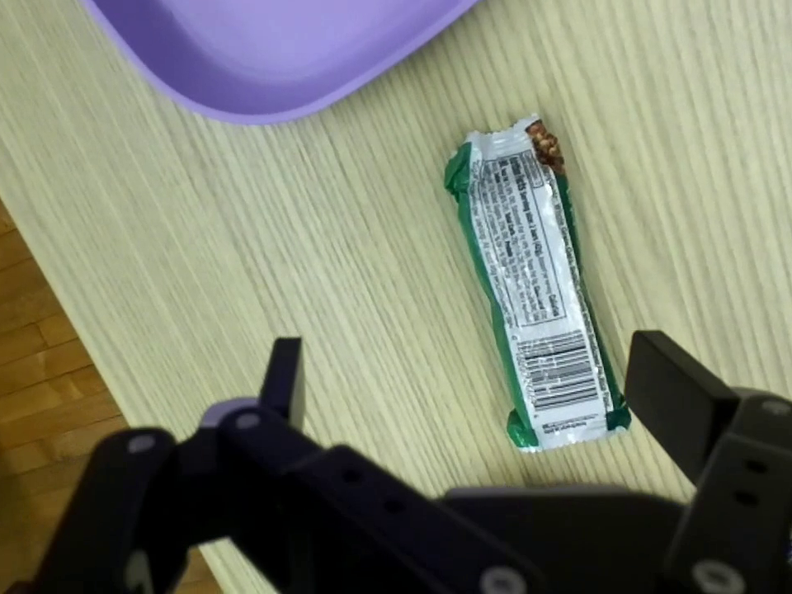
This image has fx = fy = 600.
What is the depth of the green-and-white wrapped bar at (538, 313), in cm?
24.4
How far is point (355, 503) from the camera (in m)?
0.08
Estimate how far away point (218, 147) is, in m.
0.26
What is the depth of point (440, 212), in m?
0.25
